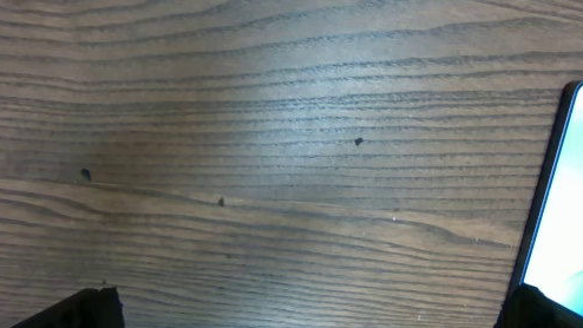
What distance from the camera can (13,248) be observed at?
193 mm

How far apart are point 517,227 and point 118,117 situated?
9.23 inches

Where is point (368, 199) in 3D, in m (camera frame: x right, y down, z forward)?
(0.043, 0.020, 0.214)

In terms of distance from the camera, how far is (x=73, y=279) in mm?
198

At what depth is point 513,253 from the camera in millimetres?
230

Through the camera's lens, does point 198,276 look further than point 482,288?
No

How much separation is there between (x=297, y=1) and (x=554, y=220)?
194 mm

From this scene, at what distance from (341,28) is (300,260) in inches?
4.97

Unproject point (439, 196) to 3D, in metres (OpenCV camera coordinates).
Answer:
(0.086, 0.019, 0.219)

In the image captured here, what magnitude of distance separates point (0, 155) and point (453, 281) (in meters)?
0.25

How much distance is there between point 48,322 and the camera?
0.07m

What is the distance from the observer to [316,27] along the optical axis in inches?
7.86

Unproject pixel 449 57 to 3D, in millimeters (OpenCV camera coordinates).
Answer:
(87, -59, 211)

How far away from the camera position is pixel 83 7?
7.28 inches

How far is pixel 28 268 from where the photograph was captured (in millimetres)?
195

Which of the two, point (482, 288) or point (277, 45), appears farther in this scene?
point (482, 288)

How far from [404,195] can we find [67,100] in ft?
0.60

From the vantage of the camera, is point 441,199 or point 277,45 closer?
point 277,45

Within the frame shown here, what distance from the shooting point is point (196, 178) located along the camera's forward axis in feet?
0.66

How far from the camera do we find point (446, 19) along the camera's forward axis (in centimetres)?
20.8

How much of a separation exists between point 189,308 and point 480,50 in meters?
0.21
